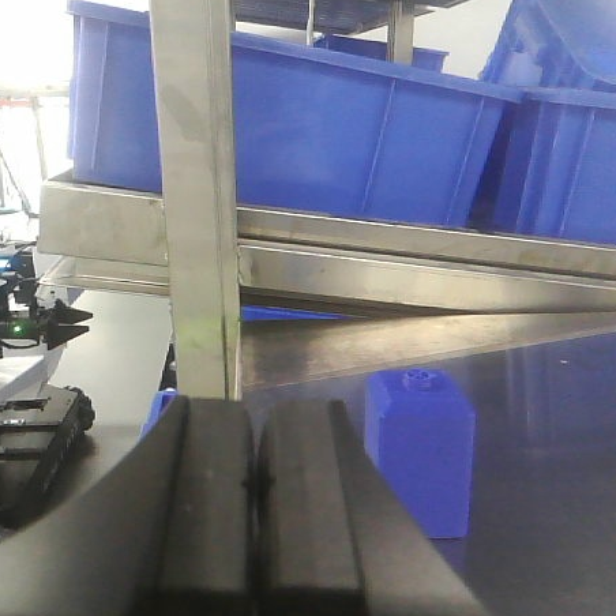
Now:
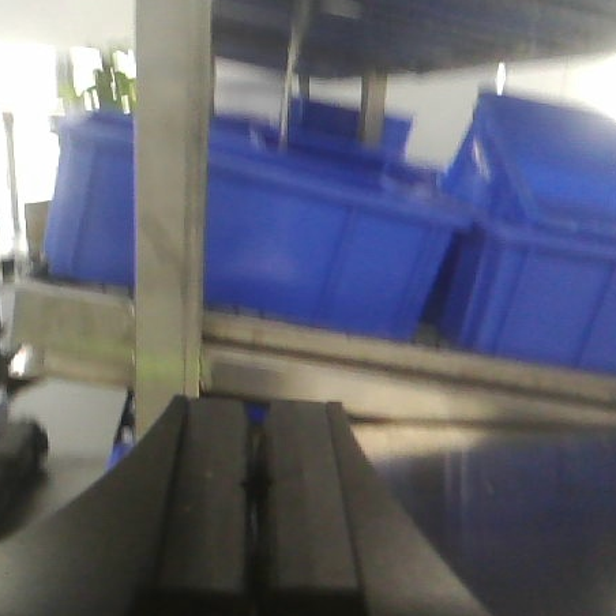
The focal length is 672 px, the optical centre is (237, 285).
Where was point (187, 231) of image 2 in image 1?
[213, 105]
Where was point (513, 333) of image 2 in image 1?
[576, 211]
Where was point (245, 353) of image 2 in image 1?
[285, 244]
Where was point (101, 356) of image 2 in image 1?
[132, 259]
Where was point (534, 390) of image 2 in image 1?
[604, 270]
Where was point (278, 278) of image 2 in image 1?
[315, 172]
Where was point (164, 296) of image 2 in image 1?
[193, 180]
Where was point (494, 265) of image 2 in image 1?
[551, 135]
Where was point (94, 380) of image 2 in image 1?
[127, 286]
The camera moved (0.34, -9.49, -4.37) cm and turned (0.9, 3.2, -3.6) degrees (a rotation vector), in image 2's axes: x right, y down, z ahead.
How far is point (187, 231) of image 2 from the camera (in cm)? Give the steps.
Match in image 1: (213, 105)
Lens distortion: small
With the camera's turn undone = (213, 105) rotated by (-0.9, -3.2, 3.6) degrees = (187, 113)
Parallax in y = 113 - 231 = -118 px
Pixels from centre = 113 - 285 = -172 px
Depth = (focal length × move down - pixels from centre × move ahead) / parallax = (672 × (-9.49) - (-172) × (-4.37)) / (-118) = (-6377.28 - 751.64) / (-118) = -7128.92 / (-118) = 60.4 cm
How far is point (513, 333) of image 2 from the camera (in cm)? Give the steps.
Match in image 1: (576, 211)
Lens distortion: small
With the camera's turn undone = (576, 211) rotated by (-0.9, -3.2, 3.6) degrees = (533, 243)
Parallax in y = 243 - 333 = -90 px
Pixels from centre = 243 - 285 = -42 px
Depth = (focal length × move down - pixels from centre × move ahead) / parallax = (672 × (-9.49) - (-42) × (-4.37)) / (-90) = (-6377.28 - 183.54) / (-90) = -6560.82 / (-90) = 72.9 cm
